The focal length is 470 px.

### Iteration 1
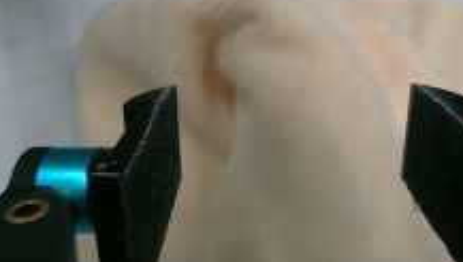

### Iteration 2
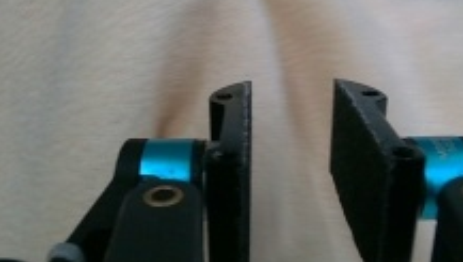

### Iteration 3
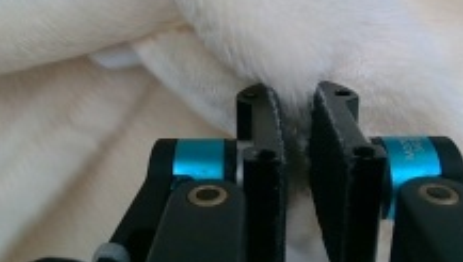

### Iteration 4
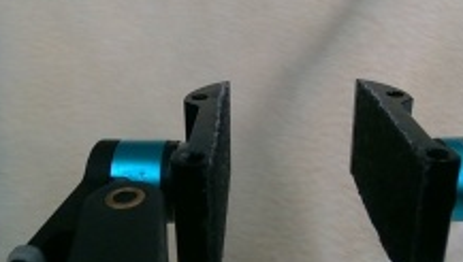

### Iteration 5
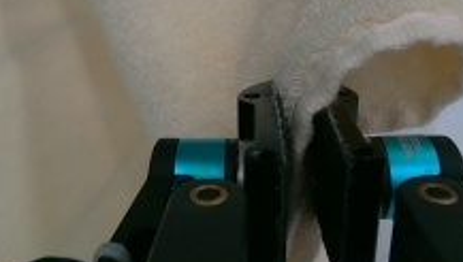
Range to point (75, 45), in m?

0.259

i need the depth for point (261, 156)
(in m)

0.082

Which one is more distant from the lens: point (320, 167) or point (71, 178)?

point (71, 178)

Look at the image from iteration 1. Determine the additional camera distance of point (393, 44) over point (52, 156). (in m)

0.205

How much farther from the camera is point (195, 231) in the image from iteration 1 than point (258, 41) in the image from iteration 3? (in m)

0.089

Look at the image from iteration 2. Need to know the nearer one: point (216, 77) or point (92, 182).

point (92, 182)

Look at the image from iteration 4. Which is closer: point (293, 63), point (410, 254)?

point (410, 254)

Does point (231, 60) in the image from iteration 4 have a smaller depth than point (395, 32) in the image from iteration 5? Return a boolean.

false

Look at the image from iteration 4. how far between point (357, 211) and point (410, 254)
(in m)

0.088

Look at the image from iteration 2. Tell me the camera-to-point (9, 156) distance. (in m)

0.141

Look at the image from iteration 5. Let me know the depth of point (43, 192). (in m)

0.214

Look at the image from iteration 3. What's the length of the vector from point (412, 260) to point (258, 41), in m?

0.076

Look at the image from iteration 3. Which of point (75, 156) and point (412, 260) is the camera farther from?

point (75, 156)

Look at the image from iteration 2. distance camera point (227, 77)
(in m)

0.161

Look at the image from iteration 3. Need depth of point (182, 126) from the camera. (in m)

0.153

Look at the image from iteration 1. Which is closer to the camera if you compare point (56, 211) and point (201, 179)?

point (56, 211)

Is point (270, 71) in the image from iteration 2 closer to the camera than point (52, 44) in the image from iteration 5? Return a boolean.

true

